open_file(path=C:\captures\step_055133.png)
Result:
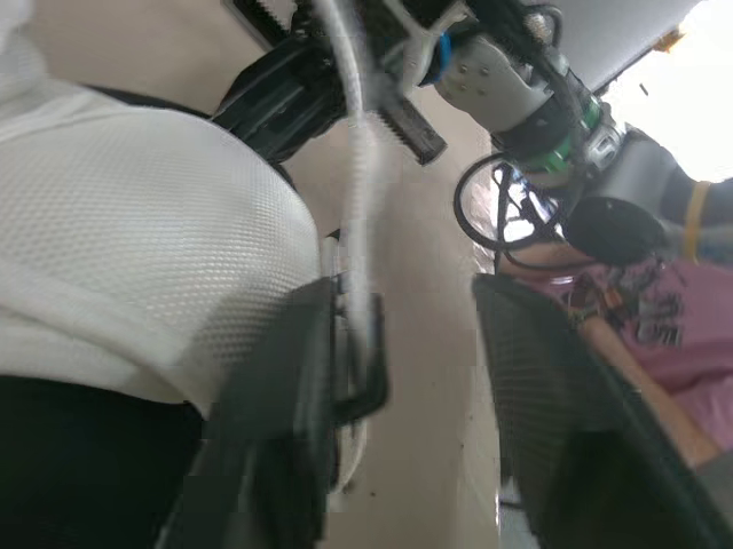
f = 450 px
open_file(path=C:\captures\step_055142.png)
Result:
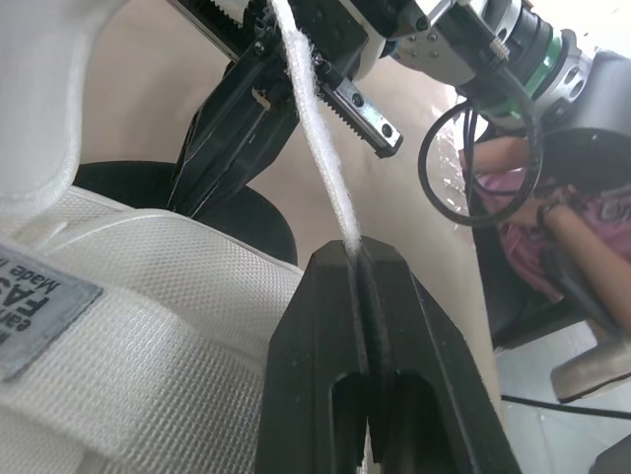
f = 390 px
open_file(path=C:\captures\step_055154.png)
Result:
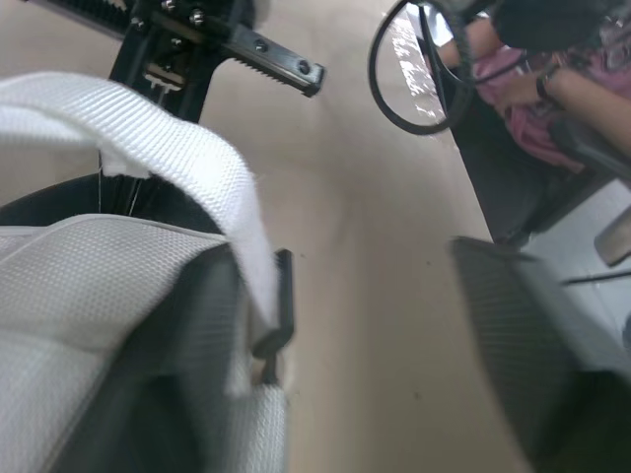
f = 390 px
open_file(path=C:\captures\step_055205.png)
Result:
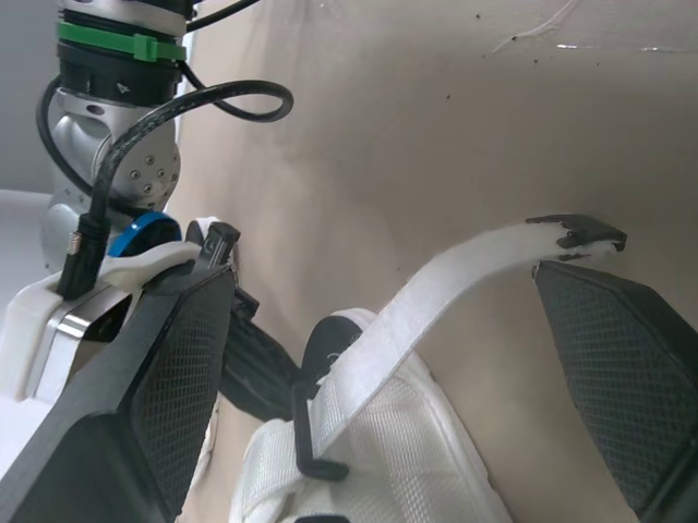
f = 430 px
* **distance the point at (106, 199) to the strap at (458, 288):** 14.0 cm
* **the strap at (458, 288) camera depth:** 10.0 cm
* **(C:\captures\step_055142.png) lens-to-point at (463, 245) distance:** 29.2 cm
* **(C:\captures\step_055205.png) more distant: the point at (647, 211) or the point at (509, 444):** the point at (509, 444)
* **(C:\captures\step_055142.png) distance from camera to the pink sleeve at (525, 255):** 83.9 cm
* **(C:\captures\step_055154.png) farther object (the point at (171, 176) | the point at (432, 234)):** the point at (432, 234)
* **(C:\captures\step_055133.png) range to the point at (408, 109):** 18.8 cm
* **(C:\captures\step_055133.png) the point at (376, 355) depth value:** 9.3 cm
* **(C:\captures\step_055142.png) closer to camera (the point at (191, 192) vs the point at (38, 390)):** the point at (38, 390)
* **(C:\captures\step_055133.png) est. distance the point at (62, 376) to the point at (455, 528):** 16.3 cm
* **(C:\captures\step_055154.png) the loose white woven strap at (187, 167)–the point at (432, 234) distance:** 17.2 cm
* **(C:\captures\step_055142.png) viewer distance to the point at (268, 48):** 14.5 cm
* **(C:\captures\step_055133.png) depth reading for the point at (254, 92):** 15.4 cm
